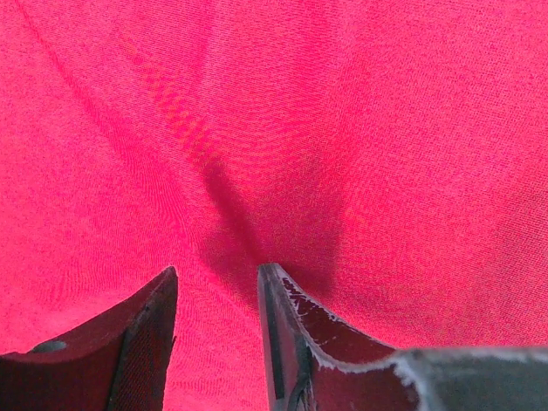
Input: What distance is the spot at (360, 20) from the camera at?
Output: 11.0 cm
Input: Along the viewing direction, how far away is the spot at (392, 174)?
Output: 12.3 cm
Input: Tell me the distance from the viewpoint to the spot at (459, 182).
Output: 11.7 cm
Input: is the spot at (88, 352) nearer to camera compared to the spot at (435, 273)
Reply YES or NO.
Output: YES
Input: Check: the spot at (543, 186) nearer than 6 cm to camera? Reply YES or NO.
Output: NO
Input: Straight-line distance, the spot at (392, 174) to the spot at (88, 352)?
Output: 9.9 cm
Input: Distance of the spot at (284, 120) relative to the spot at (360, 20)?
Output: 3.7 cm
